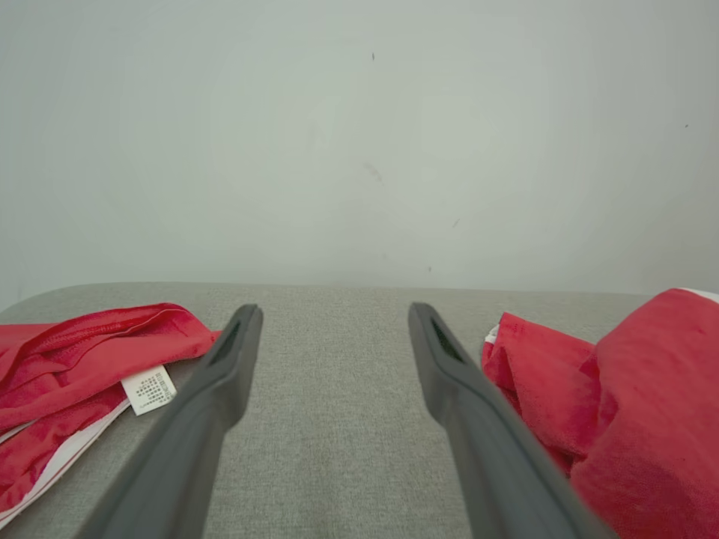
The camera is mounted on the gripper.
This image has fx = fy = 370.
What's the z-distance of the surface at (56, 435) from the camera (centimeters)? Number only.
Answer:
18.8
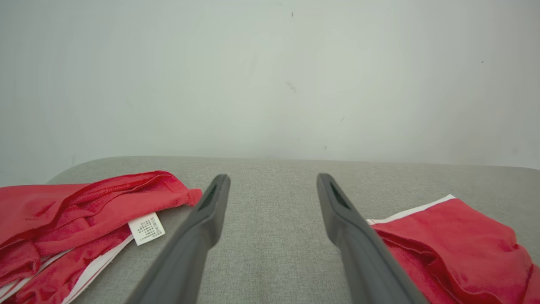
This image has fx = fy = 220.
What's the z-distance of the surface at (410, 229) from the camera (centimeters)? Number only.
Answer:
21.0
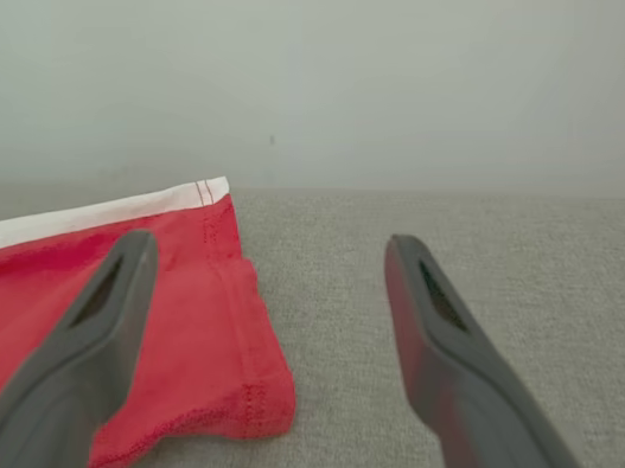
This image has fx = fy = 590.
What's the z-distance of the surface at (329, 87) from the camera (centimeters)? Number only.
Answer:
56.7
